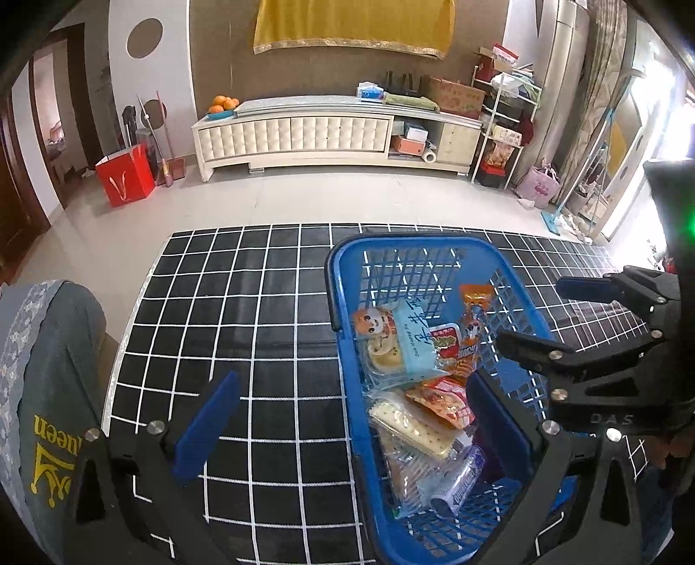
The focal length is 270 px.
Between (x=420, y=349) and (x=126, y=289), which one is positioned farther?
(x=126, y=289)

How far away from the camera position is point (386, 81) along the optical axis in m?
1.307

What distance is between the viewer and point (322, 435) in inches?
9.49

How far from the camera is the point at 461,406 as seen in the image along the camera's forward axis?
21.8 cm

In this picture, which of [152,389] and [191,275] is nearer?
[152,389]

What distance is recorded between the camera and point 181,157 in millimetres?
1467

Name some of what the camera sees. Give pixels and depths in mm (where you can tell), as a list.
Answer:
- blue basket [342, 277]: 215 mm
- counter [260, 312]: 328 mm
- clear-wrapped cracker bar [413, 424]

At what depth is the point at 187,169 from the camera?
1.498 m

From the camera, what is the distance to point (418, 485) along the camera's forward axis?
18.2cm

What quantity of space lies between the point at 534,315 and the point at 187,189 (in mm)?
1744

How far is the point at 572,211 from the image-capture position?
63.06 inches

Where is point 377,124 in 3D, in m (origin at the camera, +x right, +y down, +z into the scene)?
(0.145, -0.931, 1.280)

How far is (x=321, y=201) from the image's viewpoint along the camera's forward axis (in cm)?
126.0

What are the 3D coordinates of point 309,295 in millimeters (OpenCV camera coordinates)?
(-55, 5, 352)

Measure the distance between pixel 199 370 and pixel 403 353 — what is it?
233mm

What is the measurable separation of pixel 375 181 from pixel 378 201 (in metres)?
0.207

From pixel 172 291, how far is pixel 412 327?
1.115ft

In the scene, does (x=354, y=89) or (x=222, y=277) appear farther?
(x=354, y=89)
